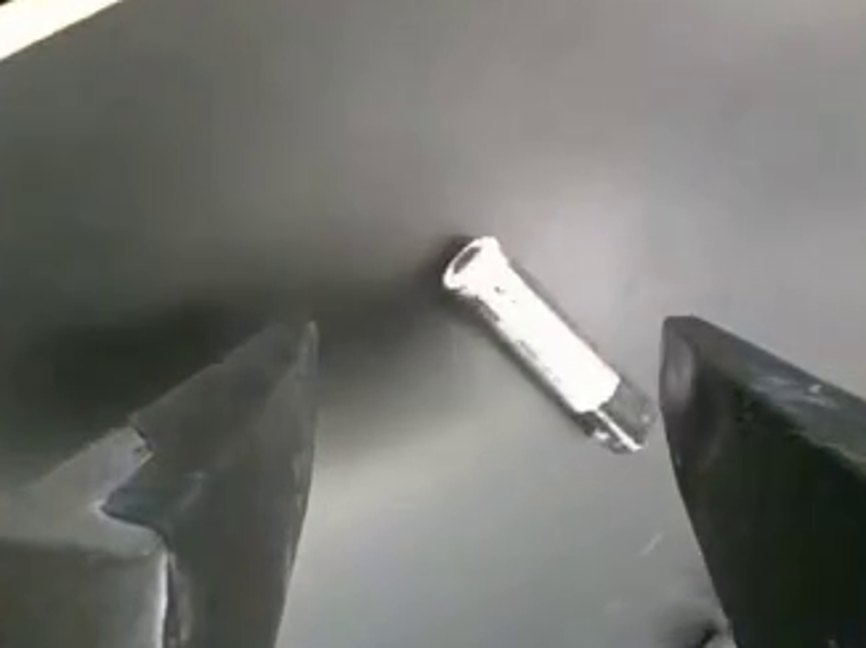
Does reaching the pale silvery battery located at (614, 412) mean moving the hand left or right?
right
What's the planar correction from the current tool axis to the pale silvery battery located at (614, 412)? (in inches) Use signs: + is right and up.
[0.9, -0.9]
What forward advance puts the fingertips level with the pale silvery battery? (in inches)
0.8
